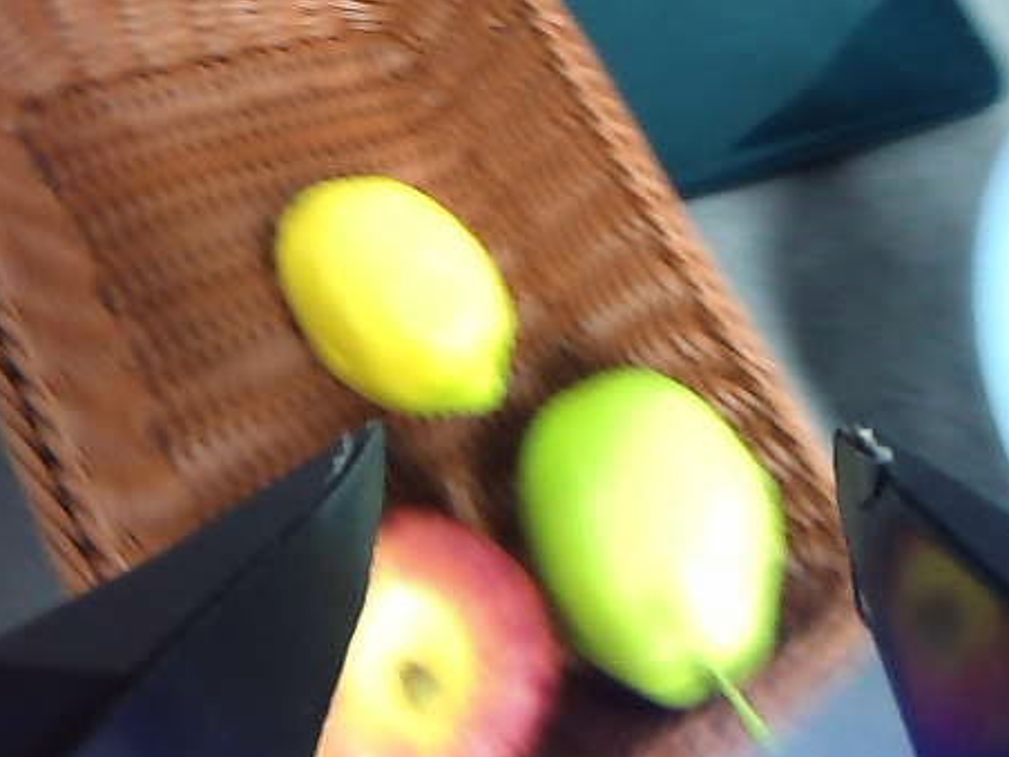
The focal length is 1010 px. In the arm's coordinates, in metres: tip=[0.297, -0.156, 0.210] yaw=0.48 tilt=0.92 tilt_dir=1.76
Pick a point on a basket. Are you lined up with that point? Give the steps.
Basket: at (16, 50)
Going straight down, the gripper lands at: (379, 655)
Gap right in the picture ≈ -0.129 m
Gap up in the picture ≈ 0.163 m
Picture right, in the arm's axes = (cos(yaw), sin(yaw)) = (cos(0.48), sin(0.48)) = (0.887, 0.462)
Picture up, in the arm's axes = (-sin(yaw), cos(yaw)) = (-0.462, 0.887)
Move = gap right · picture right + gap up · picture up = -0.129 · (0.887, 0.462) + 0.163 · (-0.462, 0.887) = (-0.190, 0.085) m
Goal = tip + move = (0.297, -0.156) + (-0.190, 0.085) = (0.107, -0.071) m
Length of the move = √((-0.190)² + 0.085²) = 0.208 m
Lined up (within 0.02 m)? 0.208 ≥ 0.02, so no
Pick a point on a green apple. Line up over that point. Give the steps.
Green apple: at (652, 530)
Going straight down, the gripper lands at: (379, 655)
Gap right in the picture ≈ 0.057 m
Gap up in the picture ≈ 0.025 m
Picture right, in the arm's axes = (cos(yaw), sin(yaw)) = (cos(0.48), sin(0.48)) = (0.887, 0.462)
Picture up, in the arm's axes = (-sin(yaw), cos(yaw)) = (-0.462, 0.887)
Move = gap right · picture right + gap up · picture up = 0.057 · (0.887, 0.462) + 0.025 · (-0.462, 0.887) = (0.039, 0.049) m
Goal = tip + move = (0.297, -0.156) + (0.039, 0.049) = (0.336, -0.107) m
Length of the move = √(0.039² + 0.049²) = 0.063 m
Already lined up (within 0.02 m)? 0.063 ≥ 0.02, so no
